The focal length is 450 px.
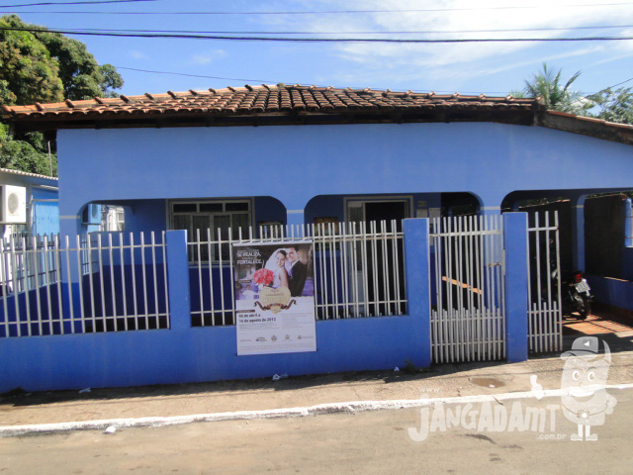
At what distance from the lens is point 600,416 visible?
4.26 meters

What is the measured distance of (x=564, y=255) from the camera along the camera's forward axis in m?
10.3

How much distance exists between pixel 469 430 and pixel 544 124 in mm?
5215

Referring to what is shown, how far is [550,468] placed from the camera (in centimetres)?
337

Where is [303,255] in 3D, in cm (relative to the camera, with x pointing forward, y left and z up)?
(566, 17, -23)

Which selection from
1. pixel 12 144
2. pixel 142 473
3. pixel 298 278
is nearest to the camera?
pixel 142 473

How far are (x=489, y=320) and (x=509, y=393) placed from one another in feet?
4.03

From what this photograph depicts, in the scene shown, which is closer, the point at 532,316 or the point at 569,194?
the point at 532,316

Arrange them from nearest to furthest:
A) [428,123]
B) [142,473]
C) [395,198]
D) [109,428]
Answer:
1. [142,473]
2. [109,428]
3. [428,123]
4. [395,198]

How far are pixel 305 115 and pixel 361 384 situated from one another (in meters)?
3.96

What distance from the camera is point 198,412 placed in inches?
187

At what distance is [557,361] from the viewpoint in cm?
586

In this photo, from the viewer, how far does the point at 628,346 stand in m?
6.41

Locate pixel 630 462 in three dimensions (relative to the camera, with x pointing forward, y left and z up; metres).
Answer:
(3.40, -2.40, -1.72)

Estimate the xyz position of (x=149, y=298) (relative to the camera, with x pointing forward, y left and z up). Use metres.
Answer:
(8.41, 3.15, -1.15)

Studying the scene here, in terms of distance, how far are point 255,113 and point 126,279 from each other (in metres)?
4.12

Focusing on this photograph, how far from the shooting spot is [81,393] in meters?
5.39

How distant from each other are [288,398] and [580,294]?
5755mm

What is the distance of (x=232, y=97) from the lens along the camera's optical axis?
26.2ft

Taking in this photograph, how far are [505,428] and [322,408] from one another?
1759mm

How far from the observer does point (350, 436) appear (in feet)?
13.3

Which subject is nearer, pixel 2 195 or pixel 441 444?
pixel 441 444

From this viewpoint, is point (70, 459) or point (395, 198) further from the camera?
point (395, 198)
